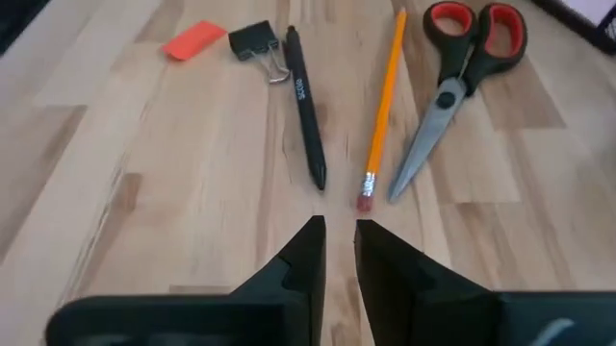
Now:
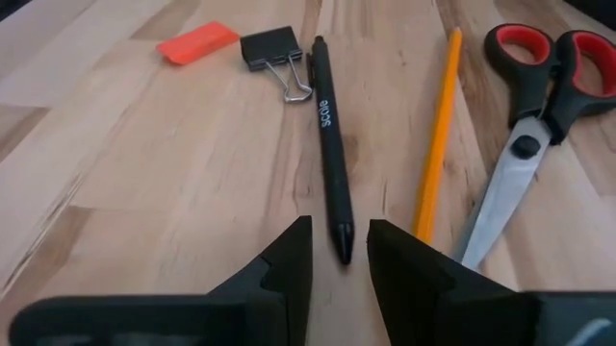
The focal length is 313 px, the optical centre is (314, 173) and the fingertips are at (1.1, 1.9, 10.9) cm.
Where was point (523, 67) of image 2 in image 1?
[449, 38]
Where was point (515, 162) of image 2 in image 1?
[438, 112]
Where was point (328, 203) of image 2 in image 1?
[307, 152]
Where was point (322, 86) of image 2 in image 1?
[297, 68]
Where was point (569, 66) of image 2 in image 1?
[483, 35]
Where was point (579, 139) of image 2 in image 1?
[487, 90]
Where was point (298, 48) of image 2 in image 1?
[275, 38]
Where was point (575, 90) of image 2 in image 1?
[485, 54]
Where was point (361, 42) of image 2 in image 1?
[326, 28]
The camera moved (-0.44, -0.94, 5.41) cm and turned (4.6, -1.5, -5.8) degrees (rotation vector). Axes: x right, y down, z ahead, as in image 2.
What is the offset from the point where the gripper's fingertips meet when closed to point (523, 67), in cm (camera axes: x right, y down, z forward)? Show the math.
Match in image 1: (449, 38)
Lens distortion: small
Without the rotation = (449, 38) rotated by (-4.6, 1.5, 5.8) degrees = (466, 80)
Shift in x = 466 - 523 = -57 px
Pixels from centre = 466 - 314 = 152 px
Depth = (focal length · move right - pixels from centre · move ahead) / shift = (313 · (-0.44) - 152 · 5.41) / (-57) = (-137.72 - 822.32) / (-57) = -960.04 / (-57) = 16.8 cm
Right of the camera ≈ 11.4 cm
Down from the camera ≈ -5.8 cm
Offset = (right, down, depth) - fingertips = (11.4, -5.8, 16.8) - (1.1, 1.9, 10.9) = (10.3, -7.7, 5.9) cm
Between the fingers? no
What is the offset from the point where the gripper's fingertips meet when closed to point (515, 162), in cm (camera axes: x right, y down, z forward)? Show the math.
Match in image 1: (438, 112)
Lens distortion: small
Without the rotation = (438, 112) rotated by (-4.6, 1.5, 5.8) degrees = (450, 150)
Shift in x = 450 - 515 = -65 px
Pixels from centre = 450 - 314 = 136 px
Depth = (focal length · move right - pixels from centre · move ahead) / shift = (313 · (-0.44) - 136 · 5.41) / (-65) = (-137.72 - 735.76) / (-65) = -873.48 / (-65) = 13.4 cm
Right of the camera = (x - centre x) · depth / focal length = (515 - 314) · 13.4 / 313 = 8.6 cm
Down from the camera = (y - centre y) · depth / focal length = (162 - 173) · 13.4 / 313 = -0.5 cm
Offset = (right, down, depth) - fingertips = (8.6, -0.5, 13.4) - (1.1, 1.9, 10.9) = (7.5, -2.4, 2.5) cm
Between the fingers? no
